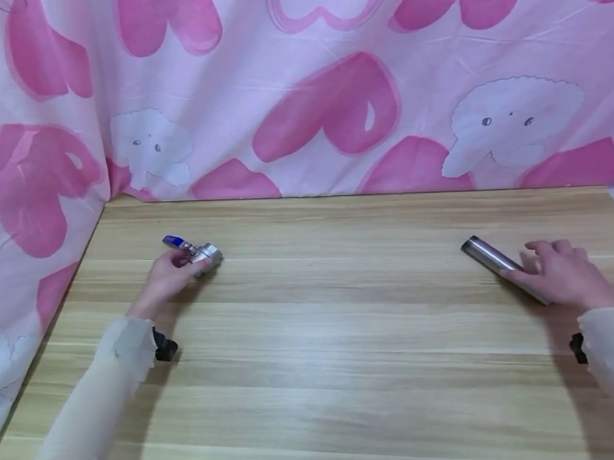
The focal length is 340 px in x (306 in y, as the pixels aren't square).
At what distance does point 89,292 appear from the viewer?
1.917 feet

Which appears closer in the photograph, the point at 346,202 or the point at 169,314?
the point at 169,314

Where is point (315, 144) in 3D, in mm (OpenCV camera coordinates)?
(14, -167, 604)

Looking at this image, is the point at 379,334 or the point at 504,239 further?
the point at 504,239

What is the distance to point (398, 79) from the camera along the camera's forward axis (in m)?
0.52

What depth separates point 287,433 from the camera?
0.47m

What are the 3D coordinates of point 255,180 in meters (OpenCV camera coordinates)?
(-0.099, -0.106, 0.656)

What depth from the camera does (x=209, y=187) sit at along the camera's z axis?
661 mm

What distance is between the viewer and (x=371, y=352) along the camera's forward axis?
1.718ft

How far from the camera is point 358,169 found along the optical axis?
25.40 inches

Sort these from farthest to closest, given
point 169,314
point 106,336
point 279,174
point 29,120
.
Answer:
point 279,174
point 169,314
point 29,120
point 106,336

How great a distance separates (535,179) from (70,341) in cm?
87.0

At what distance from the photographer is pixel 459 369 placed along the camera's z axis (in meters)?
0.51

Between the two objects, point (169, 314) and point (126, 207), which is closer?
point (169, 314)

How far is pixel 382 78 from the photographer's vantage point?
0.52 m

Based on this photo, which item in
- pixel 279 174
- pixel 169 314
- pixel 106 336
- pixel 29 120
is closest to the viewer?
pixel 106 336

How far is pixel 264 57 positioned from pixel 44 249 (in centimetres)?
48.1

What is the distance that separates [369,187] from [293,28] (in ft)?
1.09

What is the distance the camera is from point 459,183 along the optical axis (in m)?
0.66

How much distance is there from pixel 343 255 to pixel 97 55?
1.669 ft

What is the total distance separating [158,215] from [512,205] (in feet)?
2.23

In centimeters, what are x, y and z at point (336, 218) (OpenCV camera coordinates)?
(5.6, -2.4, 66.2)

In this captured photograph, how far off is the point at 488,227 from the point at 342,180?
0.893ft
